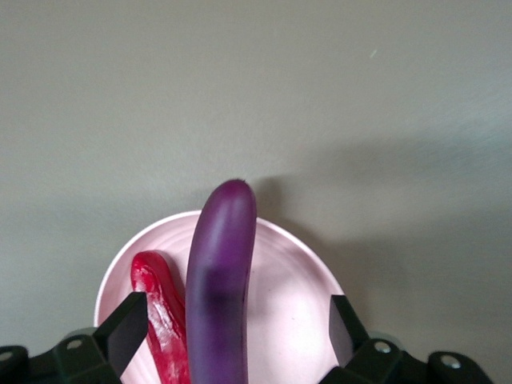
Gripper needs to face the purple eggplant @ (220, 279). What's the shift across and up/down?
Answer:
Adjust 1.1 cm left and 1.6 cm up.
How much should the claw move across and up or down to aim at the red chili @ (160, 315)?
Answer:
About 6.0 cm left and 2.9 cm down.
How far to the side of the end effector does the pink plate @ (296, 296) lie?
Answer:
About 3.8 cm right, I think.
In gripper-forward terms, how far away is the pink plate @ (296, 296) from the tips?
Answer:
6.5 cm in the pointing direction.
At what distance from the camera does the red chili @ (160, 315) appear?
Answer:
The depth is 22.1 cm.
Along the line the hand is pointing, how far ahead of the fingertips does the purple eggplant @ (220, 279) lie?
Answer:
The purple eggplant @ (220, 279): 0.7 cm.
